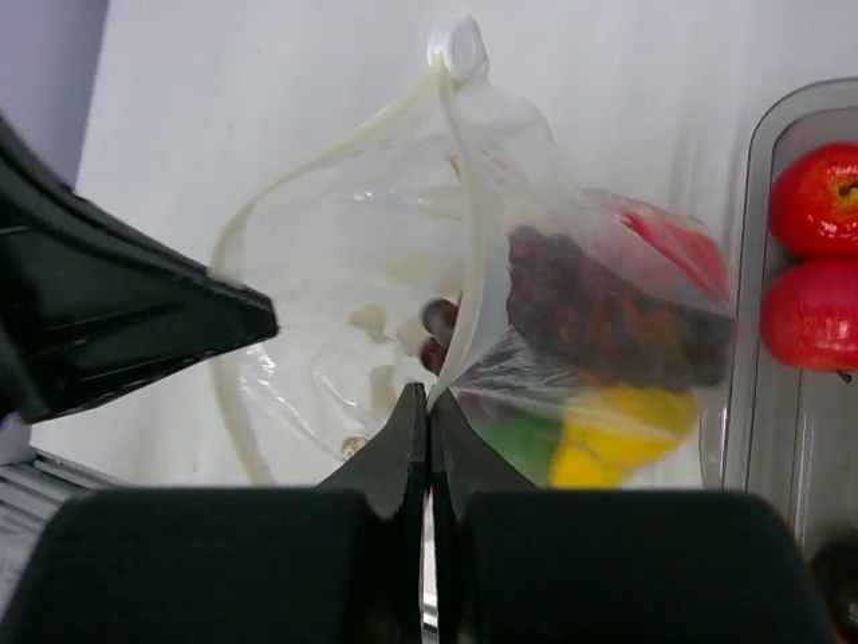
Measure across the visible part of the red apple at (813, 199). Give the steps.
Physical size ≈ 6.7 cm
Edges: (813, 150), (813, 256)
Size in pixels = 256 - 150 = 106 px
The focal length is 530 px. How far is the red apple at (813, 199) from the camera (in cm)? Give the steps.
Depth = focal length * physical size / size in pixels = 530 * 6.7 / 106 = 33.5 cm
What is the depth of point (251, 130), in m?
0.581
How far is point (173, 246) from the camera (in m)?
0.611
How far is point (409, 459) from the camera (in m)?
0.091
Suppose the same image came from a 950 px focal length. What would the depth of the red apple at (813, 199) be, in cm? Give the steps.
Depth = focal length * physical size / size in pixels = 950 * 6.7 / 106 = 60.0 cm
